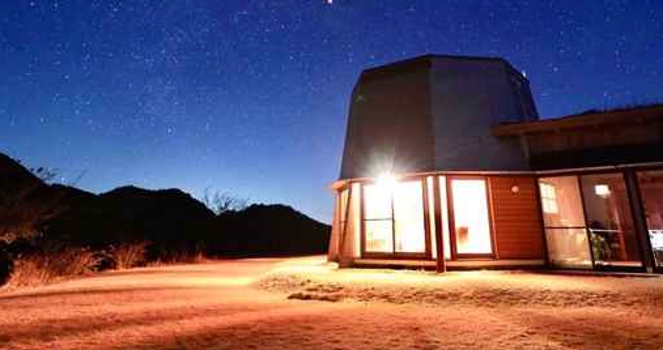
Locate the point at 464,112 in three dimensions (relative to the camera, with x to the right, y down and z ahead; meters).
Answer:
(4.03, -1.86, 10.23)

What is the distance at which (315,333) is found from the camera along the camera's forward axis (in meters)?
4.26

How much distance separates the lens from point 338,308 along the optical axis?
18.9ft

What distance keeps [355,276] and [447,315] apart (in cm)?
356

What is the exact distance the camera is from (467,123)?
10.1 meters

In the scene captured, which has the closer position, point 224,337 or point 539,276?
point 224,337

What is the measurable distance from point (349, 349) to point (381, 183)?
6.92m

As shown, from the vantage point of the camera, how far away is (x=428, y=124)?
10117mm

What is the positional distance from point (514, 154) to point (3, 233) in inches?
506

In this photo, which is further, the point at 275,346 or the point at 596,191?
the point at 596,191

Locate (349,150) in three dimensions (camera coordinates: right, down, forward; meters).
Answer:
(0.66, -0.81, 11.51)

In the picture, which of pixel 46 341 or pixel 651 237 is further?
pixel 651 237

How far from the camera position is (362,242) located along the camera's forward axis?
34.2 feet

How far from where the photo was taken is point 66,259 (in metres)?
11.7

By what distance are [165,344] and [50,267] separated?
9.54m

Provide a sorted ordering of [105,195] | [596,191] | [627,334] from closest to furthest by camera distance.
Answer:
[627,334] → [596,191] → [105,195]

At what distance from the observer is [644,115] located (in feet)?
26.7

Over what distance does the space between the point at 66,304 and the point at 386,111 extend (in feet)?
29.5

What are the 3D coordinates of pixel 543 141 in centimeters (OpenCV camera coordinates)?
(603, -95, 957)

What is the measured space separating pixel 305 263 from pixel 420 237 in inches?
182

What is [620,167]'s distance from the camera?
8255mm

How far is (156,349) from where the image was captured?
12.6 ft

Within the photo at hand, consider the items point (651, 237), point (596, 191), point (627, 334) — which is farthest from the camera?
point (596, 191)
